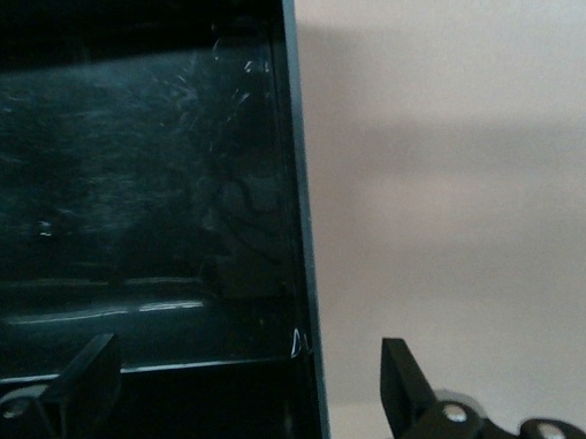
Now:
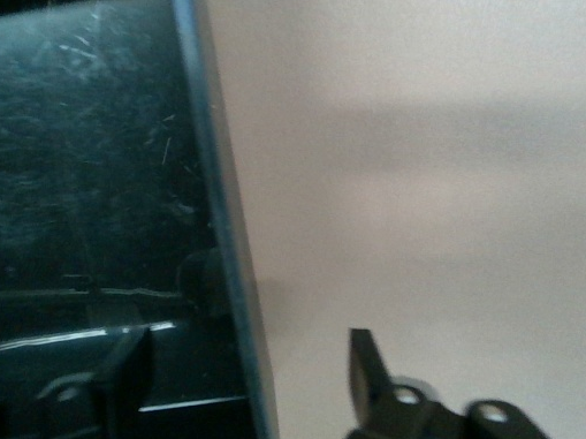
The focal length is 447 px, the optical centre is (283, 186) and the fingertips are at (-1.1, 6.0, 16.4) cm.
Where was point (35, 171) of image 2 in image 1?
[135, 173]
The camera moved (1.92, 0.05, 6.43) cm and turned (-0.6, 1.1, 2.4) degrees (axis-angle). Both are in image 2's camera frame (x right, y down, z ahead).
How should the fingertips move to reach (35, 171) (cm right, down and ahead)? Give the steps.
Same point in image 1: (135, 173)
Lens distortion: small
Corrected for the turn = (135, 173) rotated by (0.6, -1.1, -2.4) degrees = (125, 175)
Parallax in x = 125 - 35 = 90 px
Pixels from centre = 125 - 283 = -158 px
Depth = (focal length * move right - pixels from centre * move ahead) / parallax = (447 * 1.92 - (-158) * 6.43) / 90 = (858.24 - (-1015.94)) / 90 = 1874.18 / 90 = 20.8 cm
Right of the camera = (x - centre x) * depth / focal length = (35 - 283) * 20.8 / 447 = -11.5 cm
Down from the camera = (y - centre y) * depth / focal length = (171 - 186) * 20.8 / 447 = -0.7 cm
From the fingertips = (right, down, depth) - fingertips = (-11.5, -0.7, 20.8) - (-1.1, 6.0, 16.4) = (-10.4, -6.7, 4.4) cm
Would the fingertips close on that exact spot? no
